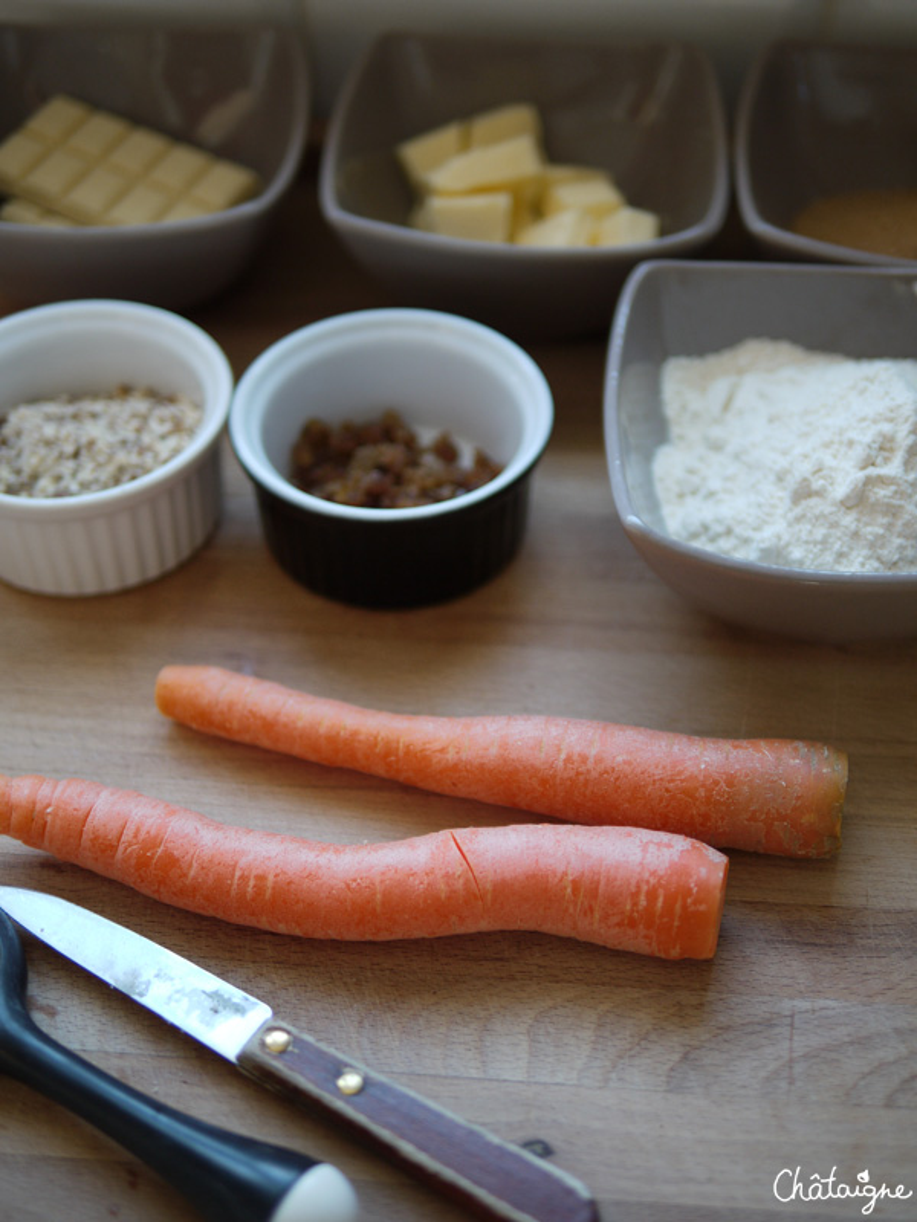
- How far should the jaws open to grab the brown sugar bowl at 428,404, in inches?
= 3.5
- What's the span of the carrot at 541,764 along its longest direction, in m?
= 0.175
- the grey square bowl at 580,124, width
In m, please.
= 0.132
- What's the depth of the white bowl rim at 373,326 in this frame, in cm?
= 48.3
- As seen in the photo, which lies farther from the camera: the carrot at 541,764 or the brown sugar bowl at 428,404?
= brown sugar bowl
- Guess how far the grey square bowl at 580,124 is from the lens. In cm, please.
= 55.1
